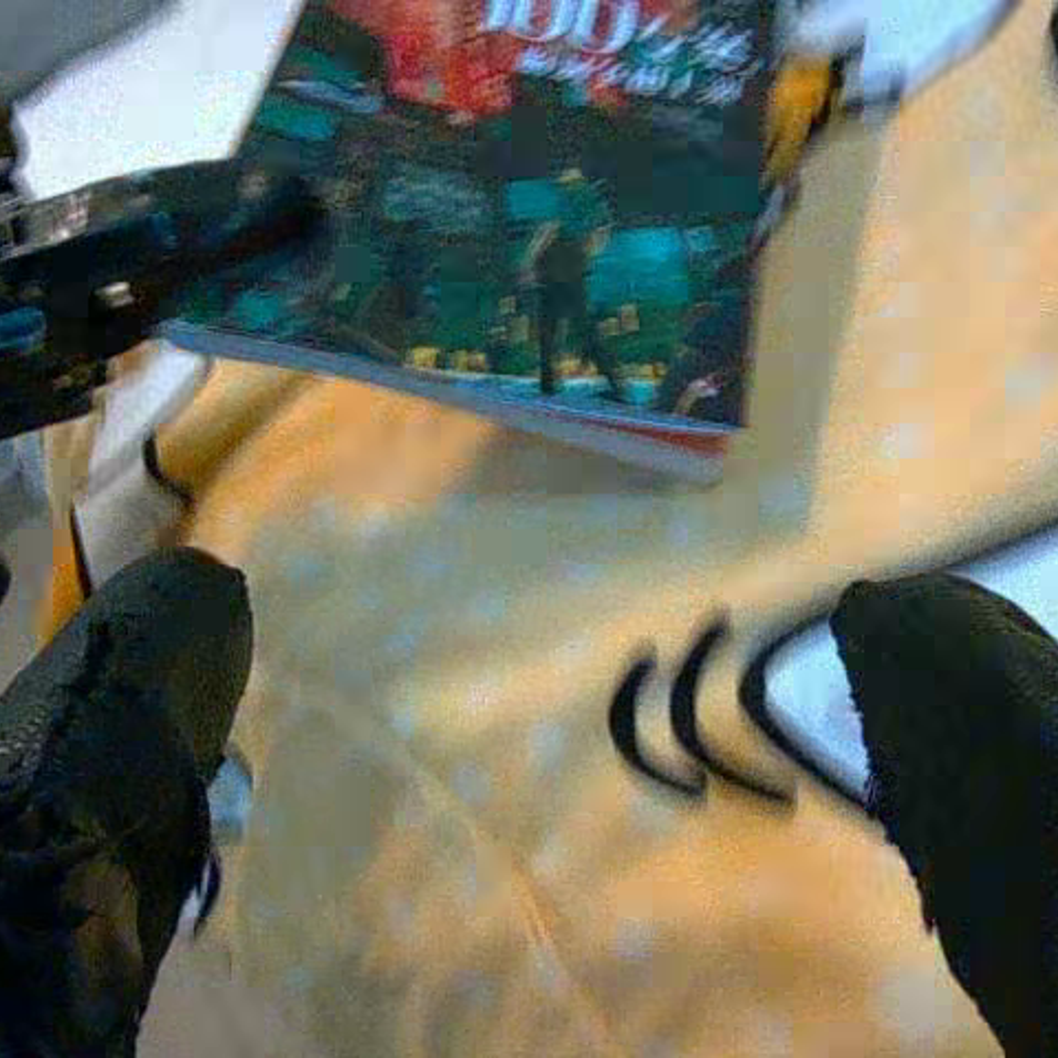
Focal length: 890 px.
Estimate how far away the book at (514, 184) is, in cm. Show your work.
True size: about 13.7 cm
Opposite edges: (251, 117), (755, 246)
Apparent size = sqrt((755 - 251)^2 + (246 - 117)^2) = 520 px
Depth = focal length * true size / apparent size = 890 * 13.7 / 520 = 23.4 cm
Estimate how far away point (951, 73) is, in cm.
29.0
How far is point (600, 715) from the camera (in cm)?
20.7
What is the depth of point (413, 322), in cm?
21.3
